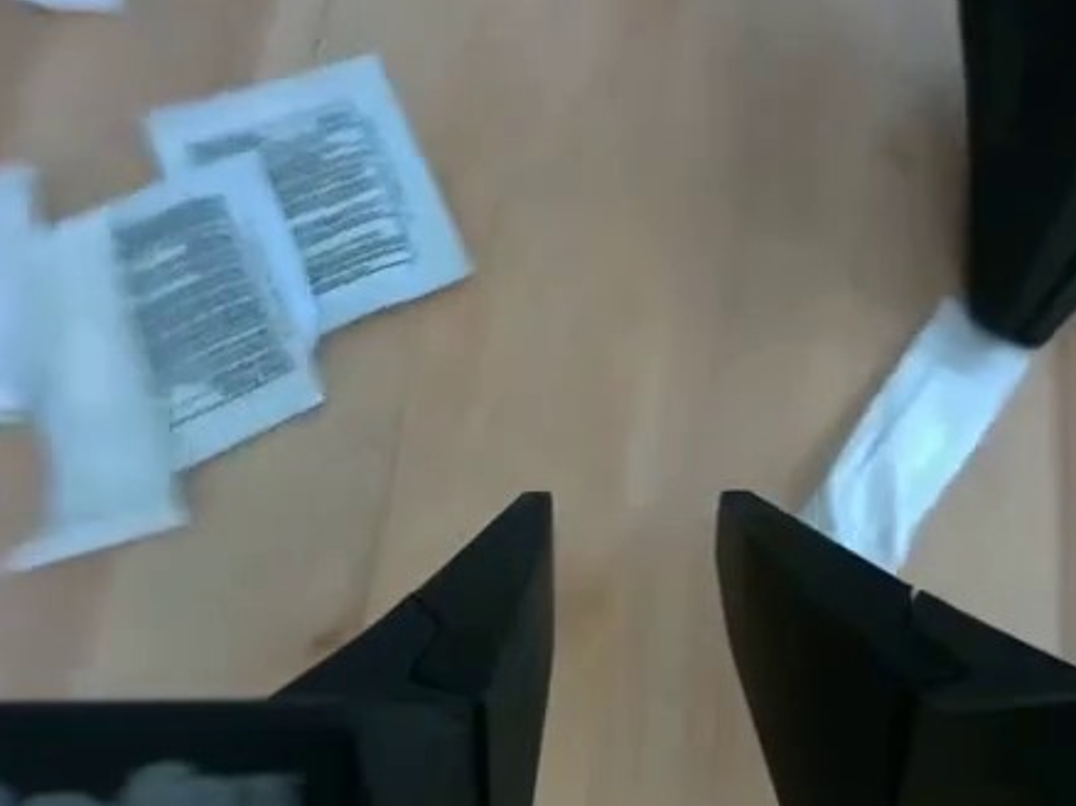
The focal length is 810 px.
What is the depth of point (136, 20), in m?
0.173
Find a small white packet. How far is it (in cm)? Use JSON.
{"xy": [323, 121], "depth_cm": 16.8}
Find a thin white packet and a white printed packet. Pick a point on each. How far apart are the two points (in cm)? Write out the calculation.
Thin white packet: at (934, 411), depth ≈ 16.2 cm
White printed packet: at (197, 242), depth ≈ 15.8 cm
Gap across the image ≈ 15.1 cm
Depth gap = 16.2 − 15.8 = 0.4 cm
Straight-line distance = √(gap across the image² + depth gap²) = √(15.1² + 0.4²) = 15.1 cm
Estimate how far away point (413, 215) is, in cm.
16.4
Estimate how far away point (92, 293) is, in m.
0.156
